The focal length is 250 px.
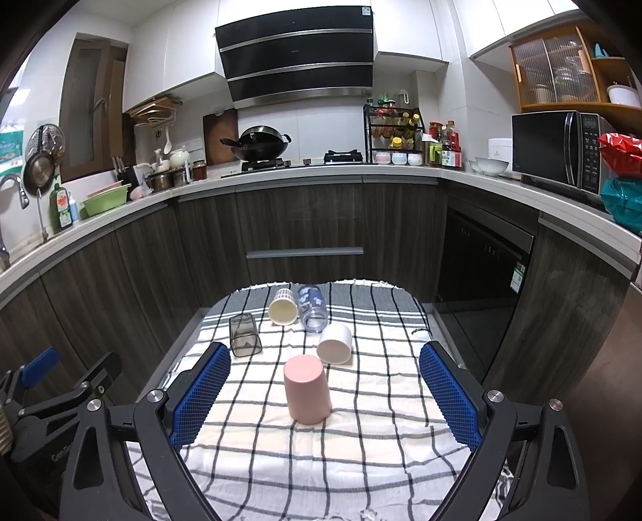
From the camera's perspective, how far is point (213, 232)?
117.2 centimetres

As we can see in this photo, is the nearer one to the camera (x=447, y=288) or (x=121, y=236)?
(x=121, y=236)

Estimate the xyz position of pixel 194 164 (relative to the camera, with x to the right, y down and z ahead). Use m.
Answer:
(-0.875, -0.748, 1.378)

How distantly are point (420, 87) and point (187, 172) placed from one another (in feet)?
5.283

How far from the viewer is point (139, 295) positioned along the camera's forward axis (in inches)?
33.79

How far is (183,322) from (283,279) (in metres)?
0.629

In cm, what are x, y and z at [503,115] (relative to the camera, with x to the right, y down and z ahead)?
(94.9, -85.4, 83.9)

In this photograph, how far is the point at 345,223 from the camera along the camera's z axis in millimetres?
1133

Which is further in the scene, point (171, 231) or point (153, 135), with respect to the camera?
point (153, 135)

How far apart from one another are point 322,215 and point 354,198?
6.57 inches

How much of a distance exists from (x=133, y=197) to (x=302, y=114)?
1201 mm

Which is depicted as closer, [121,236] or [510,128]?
[121,236]

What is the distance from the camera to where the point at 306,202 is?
3.592 feet

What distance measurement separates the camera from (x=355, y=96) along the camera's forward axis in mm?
1291

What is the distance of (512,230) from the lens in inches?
21.92

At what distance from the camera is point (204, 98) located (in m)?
1.264

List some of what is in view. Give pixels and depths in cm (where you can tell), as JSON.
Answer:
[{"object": "checked tablecloth", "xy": [361, 461], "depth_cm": 28.5}, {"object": "pink cup", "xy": [307, 395], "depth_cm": 32.4}, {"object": "clear blue-patterned cup", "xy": [313, 309]}, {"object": "dishwasher", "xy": [482, 257], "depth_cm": 75.7}, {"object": "white cup", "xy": [335, 344], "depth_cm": 45.8}, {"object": "smoky square glass", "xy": [244, 336]}]

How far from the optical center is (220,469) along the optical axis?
267 millimetres
